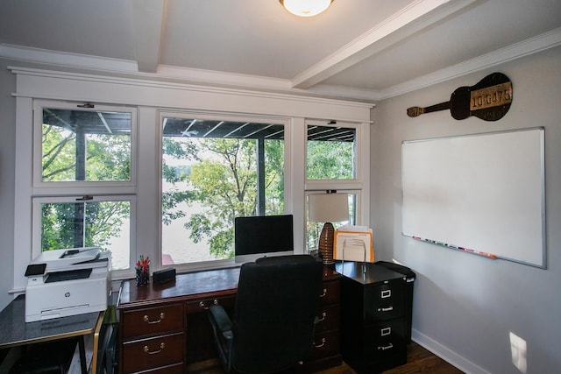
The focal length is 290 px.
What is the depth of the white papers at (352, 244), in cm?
243.8
